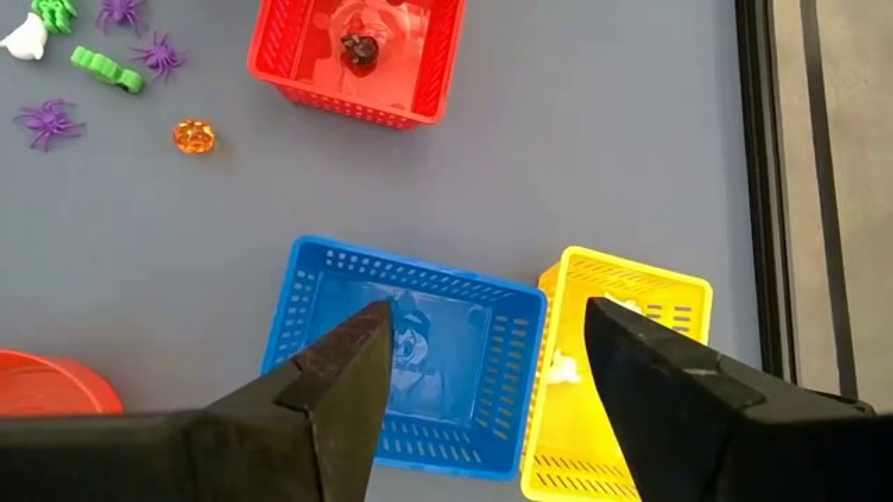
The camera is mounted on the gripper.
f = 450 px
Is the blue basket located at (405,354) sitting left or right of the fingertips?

Left.

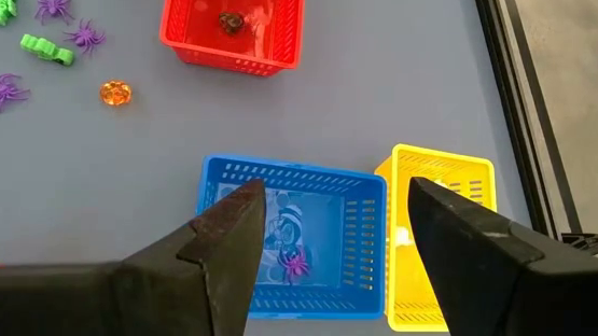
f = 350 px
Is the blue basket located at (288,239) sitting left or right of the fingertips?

Left.

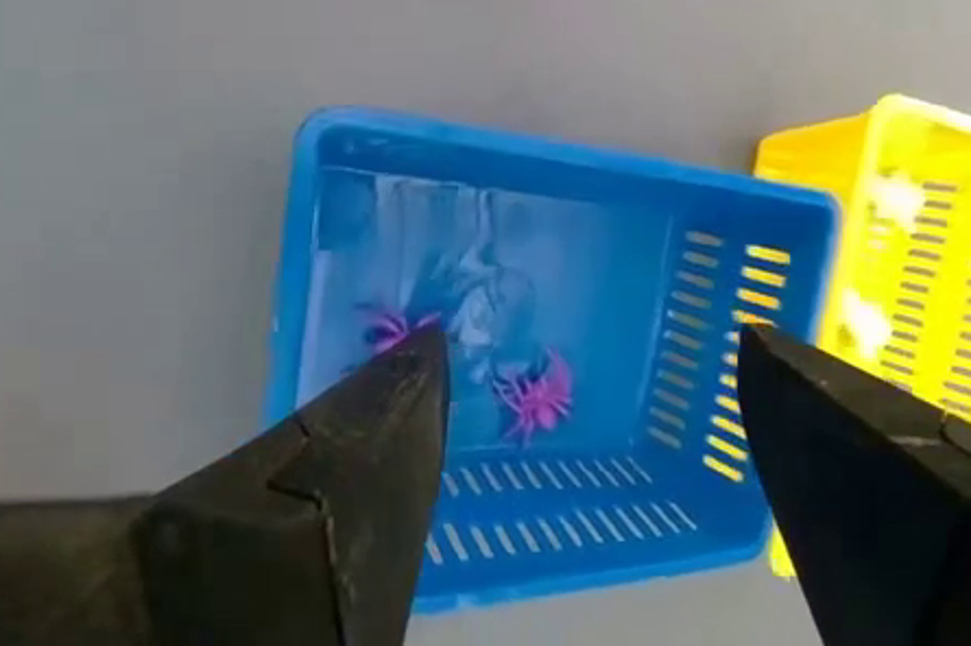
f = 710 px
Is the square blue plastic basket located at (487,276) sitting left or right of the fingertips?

Left.

